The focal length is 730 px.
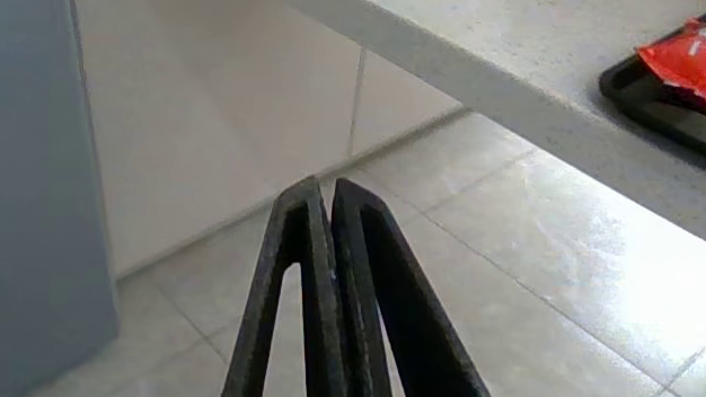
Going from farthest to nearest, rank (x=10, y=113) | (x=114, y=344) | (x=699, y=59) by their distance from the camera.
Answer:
(x=114, y=344), (x=10, y=113), (x=699, y=59)

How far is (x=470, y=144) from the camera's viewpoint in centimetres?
167.5

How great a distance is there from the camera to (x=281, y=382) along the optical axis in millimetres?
1201

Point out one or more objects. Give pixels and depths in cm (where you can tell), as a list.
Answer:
- speckled counter (501, 20): 54.3 cm
- black tray (681, 121)

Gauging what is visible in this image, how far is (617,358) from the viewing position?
132.8 centimetres

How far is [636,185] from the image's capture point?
439 millimetres

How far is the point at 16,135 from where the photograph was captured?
2.879 ft

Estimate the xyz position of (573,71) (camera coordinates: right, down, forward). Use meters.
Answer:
(0.141, -0.082, 0.495)

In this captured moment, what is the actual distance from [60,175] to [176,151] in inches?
11.55

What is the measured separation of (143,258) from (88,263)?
0.756 feet

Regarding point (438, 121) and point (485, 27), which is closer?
point (485, 27)

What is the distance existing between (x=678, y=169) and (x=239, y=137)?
983 mm

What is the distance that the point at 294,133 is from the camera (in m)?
1.419

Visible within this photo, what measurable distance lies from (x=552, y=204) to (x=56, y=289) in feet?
3.310

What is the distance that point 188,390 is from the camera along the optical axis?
1166 millimetres

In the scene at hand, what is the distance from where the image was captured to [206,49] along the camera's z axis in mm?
1162

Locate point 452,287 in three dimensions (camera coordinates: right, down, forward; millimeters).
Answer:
(184, 169, 1407)

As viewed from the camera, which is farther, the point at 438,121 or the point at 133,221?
the point at 438,121
